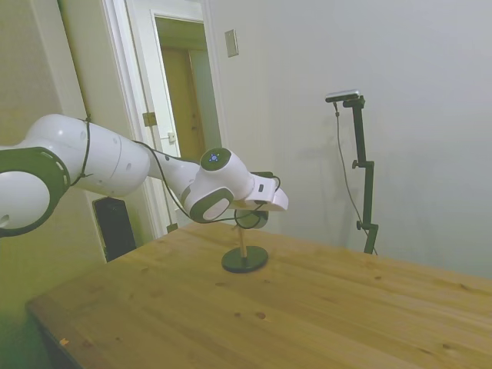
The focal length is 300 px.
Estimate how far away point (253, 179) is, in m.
0.755
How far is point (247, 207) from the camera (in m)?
0.852
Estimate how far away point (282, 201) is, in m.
0.784
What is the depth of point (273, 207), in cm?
81.4
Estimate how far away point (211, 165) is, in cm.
65.8
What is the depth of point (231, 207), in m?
0.873
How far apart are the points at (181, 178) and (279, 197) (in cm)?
25.1
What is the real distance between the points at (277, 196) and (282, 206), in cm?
3.2
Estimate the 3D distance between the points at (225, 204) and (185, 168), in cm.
13.4
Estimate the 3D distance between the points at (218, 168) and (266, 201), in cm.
16.4
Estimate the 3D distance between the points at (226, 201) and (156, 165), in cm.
17.7
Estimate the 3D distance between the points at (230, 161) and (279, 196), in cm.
18.6
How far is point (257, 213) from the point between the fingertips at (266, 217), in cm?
5.8
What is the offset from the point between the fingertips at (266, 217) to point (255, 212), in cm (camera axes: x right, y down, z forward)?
-3.5, -1.9, -5.0
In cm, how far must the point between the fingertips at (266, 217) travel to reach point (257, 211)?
7.0
